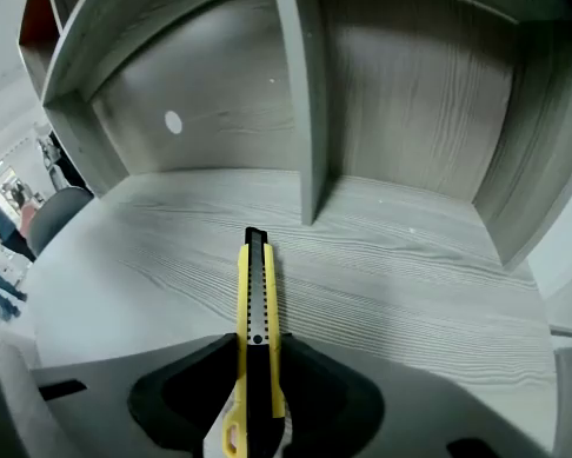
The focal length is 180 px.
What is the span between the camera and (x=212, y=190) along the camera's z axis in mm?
275

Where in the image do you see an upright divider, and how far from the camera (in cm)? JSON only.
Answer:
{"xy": [301, 81], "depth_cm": 10.3}

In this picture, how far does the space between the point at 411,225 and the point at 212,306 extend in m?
0.219

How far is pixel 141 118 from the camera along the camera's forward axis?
0.973ft

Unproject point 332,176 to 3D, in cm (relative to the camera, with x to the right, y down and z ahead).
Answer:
(7.2, -8.1, 27.0)

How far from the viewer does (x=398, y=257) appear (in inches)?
6.06

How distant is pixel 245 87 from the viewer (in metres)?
0.223

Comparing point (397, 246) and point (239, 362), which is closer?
point (239, 362)

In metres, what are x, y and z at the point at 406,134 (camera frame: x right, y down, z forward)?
(0.160, -0.124, 0.203)

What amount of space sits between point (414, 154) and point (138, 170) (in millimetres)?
663

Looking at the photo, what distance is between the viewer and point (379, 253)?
0.159 metres

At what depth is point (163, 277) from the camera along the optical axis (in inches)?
6.09

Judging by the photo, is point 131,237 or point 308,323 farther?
point 131,237

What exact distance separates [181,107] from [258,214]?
0.270 meters

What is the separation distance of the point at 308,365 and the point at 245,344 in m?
0.044

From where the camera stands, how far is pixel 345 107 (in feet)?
0.681

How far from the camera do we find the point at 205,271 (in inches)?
6.21

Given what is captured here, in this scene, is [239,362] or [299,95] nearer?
[239,362]
